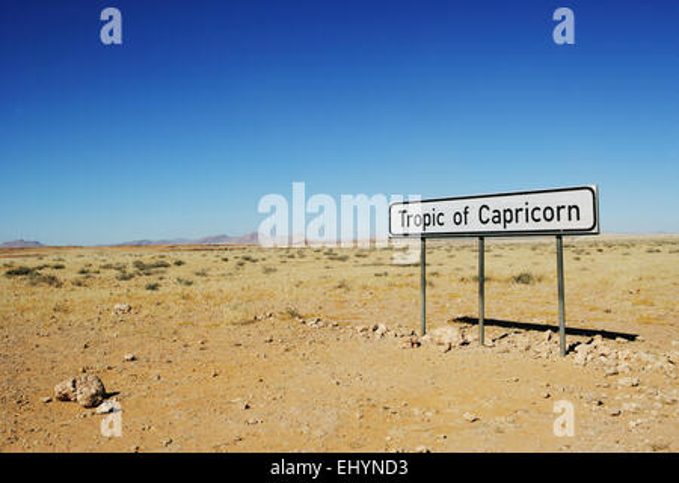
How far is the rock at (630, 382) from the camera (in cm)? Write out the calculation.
Edges: (617, 382), (639, 382)
Real size ≈ 27.9 cm
Size in the image = 639 - 617 = 22 px
Focal length ≈ 430 px
Depth = focal length × real size / size in the image = 430 × 27.9 / 22 = 545.3 cm
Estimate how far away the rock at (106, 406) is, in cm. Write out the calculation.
Edges: (95, 408), (119, 404)
Real size ≈ 28.4 cm
Size in the image = √((119 - 95)² + (408 - 404)²) = 24 px
Depth = focal length × real size / size in the image = 430 × 28.4 / 24 = 508.8 cm
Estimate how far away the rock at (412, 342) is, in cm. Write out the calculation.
Edges: (401, 342), (421, 342)
Real size ≈ 35.9 cm
Size in the image = 421 - 401 = 20 px
Depth = focal length × real size / size in the image = 430 × 35.9 / 20 = 771.9 cm
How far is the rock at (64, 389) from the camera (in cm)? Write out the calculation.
Edges: (70, 377), (70, 401)
Real size ≈ 29.1 cm
Size in the image = 401 - 377 = 24 px
Depth = focal length × real size / size in the image = 430 × 29.1 / 24 = 521.4 cm
